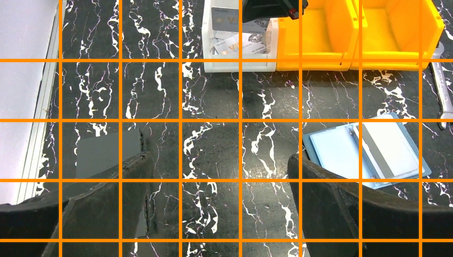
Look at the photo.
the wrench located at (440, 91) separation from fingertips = 44cm
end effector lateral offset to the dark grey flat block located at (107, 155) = left: 17cm
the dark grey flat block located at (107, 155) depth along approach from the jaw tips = 11cm
